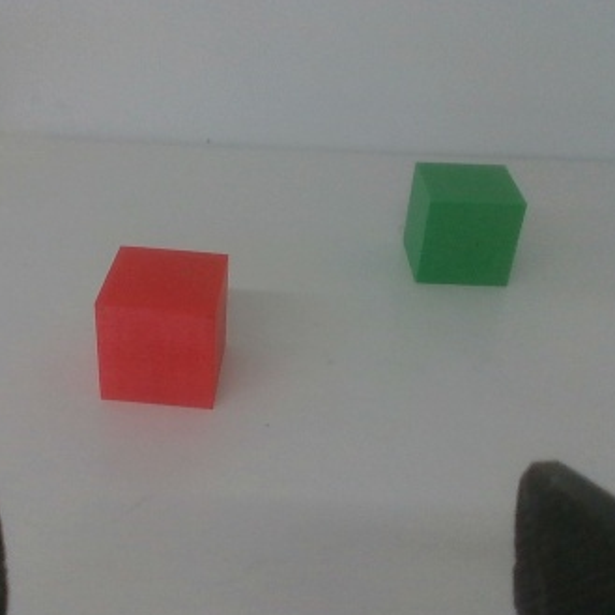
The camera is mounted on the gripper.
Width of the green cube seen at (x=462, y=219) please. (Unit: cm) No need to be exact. 6
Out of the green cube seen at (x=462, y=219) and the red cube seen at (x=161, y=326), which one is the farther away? green cube
